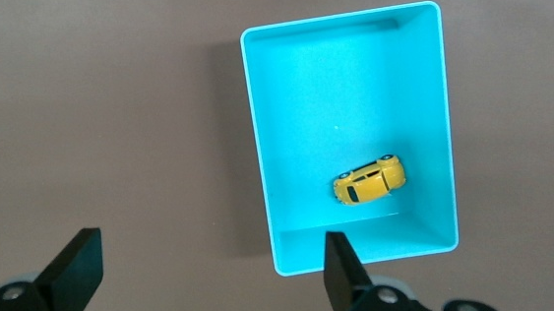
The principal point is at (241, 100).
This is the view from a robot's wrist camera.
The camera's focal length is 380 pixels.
Query: so where's the car relative to the camera? x, y, z please, in cm, axes x right, y down, z forward.
Result: (18.3, 11.3, 54.4)
